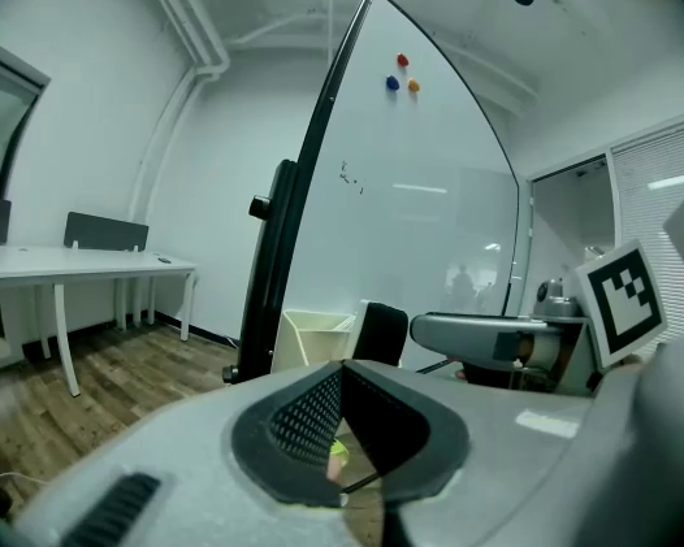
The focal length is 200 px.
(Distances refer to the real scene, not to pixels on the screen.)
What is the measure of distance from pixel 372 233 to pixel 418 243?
0.376 ft

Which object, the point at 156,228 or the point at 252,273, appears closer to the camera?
the point at 252,273

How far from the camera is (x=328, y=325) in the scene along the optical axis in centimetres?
25.8

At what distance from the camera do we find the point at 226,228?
5.227 ft

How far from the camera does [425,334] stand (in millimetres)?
141

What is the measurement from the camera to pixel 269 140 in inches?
60.55

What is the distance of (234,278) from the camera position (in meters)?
1.666

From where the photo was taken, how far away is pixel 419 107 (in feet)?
0.992

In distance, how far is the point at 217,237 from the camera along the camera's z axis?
1.590 m

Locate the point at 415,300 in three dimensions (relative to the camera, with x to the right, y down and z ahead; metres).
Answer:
(0.143, 0.054, 0.370)

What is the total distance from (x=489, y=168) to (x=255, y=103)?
210.1 cm

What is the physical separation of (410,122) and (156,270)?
1652mm

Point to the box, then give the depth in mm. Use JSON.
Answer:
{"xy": [308, 331], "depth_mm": 192}

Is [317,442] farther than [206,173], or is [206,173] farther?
[206,173]

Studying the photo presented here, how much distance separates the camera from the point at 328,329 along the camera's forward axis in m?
0.258

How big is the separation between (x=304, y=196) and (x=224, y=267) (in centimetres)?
176.2

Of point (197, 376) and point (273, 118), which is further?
point (273, 118)

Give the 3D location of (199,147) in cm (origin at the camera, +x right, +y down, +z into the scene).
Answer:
(-136.7, -121.7, 142.6)
